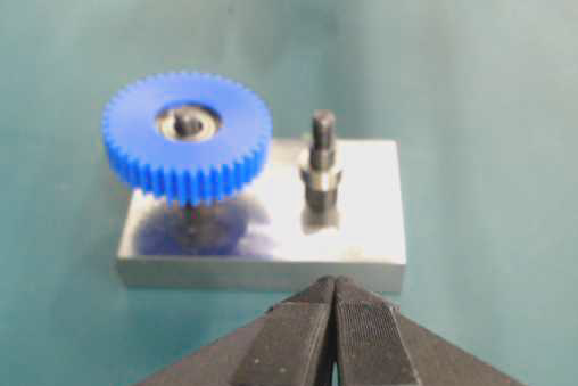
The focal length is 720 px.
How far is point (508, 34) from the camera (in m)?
0.587
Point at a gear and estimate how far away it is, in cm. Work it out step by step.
Location: (186, 133)
Endpoints: (104, 138), (269, 138)
Apparent span = 269 − 104 = 165 px
Physical span ≈ 8.1 cm
Distance from the camera = focal length × physical span ÷ apparent span = 720 × 8.1 ÷ 165 = 35.3 cm
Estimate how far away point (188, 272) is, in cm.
38.6
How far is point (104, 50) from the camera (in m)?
0.549
